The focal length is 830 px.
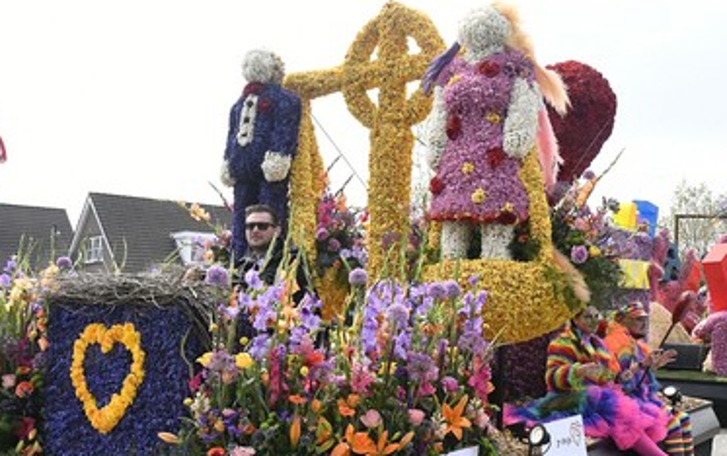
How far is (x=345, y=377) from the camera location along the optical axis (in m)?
2.80

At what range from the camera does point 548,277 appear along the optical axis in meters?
4.55

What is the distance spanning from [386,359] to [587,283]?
2320mm

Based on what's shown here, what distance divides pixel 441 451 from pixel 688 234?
23.6 meters

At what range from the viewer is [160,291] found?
118 inches

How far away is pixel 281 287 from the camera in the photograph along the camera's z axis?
9.27 ft

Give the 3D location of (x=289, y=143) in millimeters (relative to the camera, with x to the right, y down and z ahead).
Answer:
(-518, -593, 5925)

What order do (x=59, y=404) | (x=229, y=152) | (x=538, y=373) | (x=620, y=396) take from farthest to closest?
(x=229, y=152) → (x=538, y=373) → (x=620, y=396) → (x=59, y=404)

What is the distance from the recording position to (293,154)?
598cm

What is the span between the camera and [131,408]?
313 centimetres

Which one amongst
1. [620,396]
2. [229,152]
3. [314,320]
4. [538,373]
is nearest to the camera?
[314,320]

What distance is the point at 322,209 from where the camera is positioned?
606cm

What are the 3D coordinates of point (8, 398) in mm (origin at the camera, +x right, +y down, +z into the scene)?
(-1534, 740, 3621)

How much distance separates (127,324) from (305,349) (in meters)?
0.83

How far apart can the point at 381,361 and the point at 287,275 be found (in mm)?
463

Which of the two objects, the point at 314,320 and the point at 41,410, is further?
the point at 41,410

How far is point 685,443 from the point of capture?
183 inches

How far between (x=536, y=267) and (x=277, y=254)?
1.62 meters

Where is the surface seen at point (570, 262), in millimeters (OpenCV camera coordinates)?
(1209, 199, 4801)

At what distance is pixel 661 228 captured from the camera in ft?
35.6

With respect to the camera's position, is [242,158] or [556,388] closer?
[556,388]

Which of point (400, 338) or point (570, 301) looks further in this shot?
point (570, 301)

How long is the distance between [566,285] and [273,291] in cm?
227
